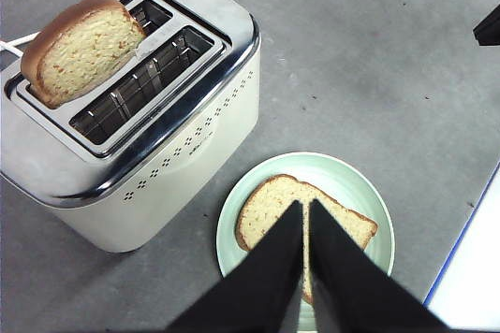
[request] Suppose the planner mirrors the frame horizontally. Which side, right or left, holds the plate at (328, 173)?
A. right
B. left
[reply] B
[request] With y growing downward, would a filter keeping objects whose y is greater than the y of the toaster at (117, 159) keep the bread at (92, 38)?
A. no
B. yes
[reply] A
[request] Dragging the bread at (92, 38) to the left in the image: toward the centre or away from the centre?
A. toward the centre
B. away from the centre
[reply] B
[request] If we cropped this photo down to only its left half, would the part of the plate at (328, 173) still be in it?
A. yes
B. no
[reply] B
